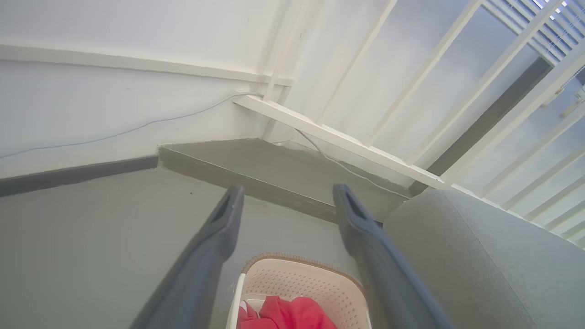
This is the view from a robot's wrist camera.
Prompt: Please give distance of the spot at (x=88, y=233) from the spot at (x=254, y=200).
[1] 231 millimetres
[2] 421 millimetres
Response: [2] 421 millimetres

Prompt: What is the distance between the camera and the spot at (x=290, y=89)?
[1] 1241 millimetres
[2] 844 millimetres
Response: [2] 844 millimetres

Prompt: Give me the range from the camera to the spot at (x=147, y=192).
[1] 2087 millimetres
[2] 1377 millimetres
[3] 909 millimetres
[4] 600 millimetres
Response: [4] 600 millimetres

